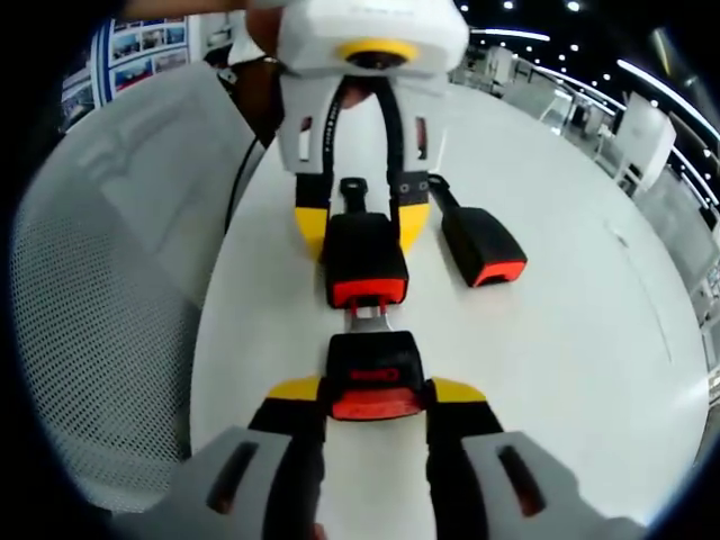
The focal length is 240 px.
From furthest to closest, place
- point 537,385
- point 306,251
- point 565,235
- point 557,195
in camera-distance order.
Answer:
point 557,195, point 565,235, point 306,251, point 537,385

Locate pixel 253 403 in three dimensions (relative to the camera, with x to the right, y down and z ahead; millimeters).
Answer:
(-67, 74, 113)

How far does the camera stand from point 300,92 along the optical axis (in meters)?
0.096

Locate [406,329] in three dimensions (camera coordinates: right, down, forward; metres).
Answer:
(0.025, 0.034, 0.148)

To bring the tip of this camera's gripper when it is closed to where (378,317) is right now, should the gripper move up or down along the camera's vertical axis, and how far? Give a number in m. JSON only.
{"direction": "up", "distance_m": 0.037}

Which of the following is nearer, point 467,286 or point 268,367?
point 268,367

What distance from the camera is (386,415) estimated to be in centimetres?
10.5

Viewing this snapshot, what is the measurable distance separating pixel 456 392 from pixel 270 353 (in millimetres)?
107

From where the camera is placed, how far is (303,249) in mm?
183

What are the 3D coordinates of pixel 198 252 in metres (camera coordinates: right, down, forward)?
(-0.155, -0.021, 0.177)

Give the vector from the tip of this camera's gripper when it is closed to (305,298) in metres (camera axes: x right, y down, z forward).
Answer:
(-0.046, -0.046, 0.032)

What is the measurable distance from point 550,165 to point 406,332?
1.753 ft

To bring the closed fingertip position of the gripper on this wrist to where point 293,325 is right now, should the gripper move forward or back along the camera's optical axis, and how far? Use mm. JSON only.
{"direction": "forward", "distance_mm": 19}

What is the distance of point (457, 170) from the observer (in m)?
0.280

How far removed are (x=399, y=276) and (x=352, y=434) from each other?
9.5 centimetres

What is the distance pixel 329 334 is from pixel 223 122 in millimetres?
290

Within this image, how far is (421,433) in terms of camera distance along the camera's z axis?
10.9 cm

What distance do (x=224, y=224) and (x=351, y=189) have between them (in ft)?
0.466

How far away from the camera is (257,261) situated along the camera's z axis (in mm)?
174

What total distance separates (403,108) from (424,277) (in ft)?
0.381

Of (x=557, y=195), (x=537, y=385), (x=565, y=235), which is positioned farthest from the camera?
(x=557, y=195)

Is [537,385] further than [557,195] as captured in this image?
No

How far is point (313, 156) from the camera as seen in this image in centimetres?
12.2

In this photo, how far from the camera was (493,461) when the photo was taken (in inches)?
1.70

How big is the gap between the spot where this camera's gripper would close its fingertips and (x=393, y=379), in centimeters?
2.4

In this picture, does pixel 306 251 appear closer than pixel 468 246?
No

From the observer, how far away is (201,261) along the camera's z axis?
180 mm
